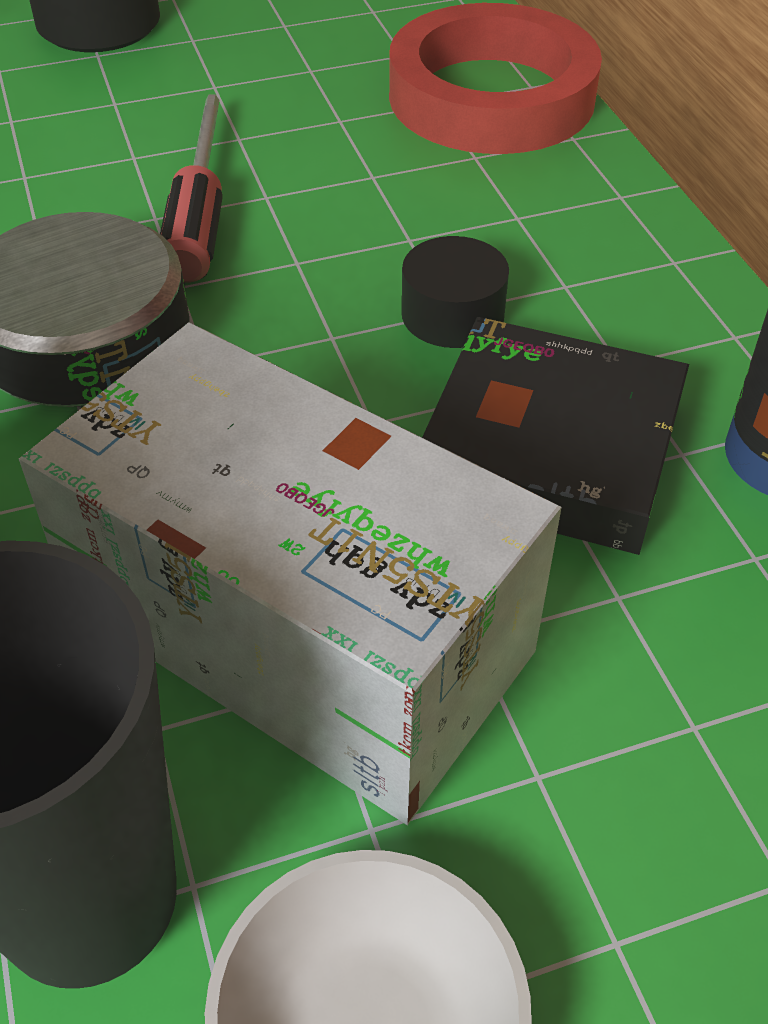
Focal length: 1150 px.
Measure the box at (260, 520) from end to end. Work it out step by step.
Actual span ≈ 15.3 cm
Edge pixels: (84, 406), (511, 683)
Apparent span = sqrt((511 - 84)^2 + (683 - 406)^2) = 509 px
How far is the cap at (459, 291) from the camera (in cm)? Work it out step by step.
Actual span ≈ 4.1 cm
Edge pixels: (402, 290), (506, 293)
Apparent span = sqrt((506 - 402)^2 + (293 - 290)^2) = 104 px
Distance = focal length * actual span / apparent span = 1150 * 4.1 / 104 = 45.3 cm
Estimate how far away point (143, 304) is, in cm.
42.9
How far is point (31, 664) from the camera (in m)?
0.279
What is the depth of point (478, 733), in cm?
35.1
